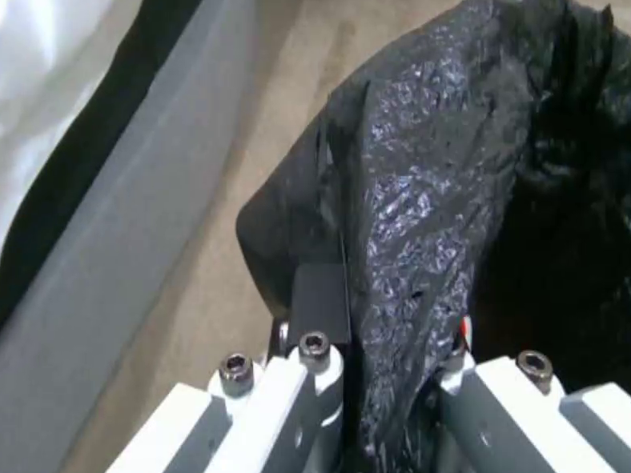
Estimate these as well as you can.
Query: depth from camera for the spot at [402, 64]
I need it in meters.
Result: 0.124 meters.
Query: Please tell me the depth of the spot at [317, 174] as seen from the camera. I need it in meters.
Result: 0.135 meters.
Query: Depth reading at the spot at [42, 130]? I need it in meters.
Result: 0.328 meters.
Query: In this picture, how far from the camera is the spot at [387, 70]? I need it in meters.
Result: 0.125 meters.
Query: How far does the spot at [319, 231] lie from the point of view of this shot? I need it in meters.
Result: 0.133 meters.
Query: Give me the range from the camera to the spot at [164, 37]. I need it in meters.
Result: 0.553 meters.
Query: Please report the distance between the lens and the spot at [480, 111]. I need it in meters.
Result: 0.118 meters.
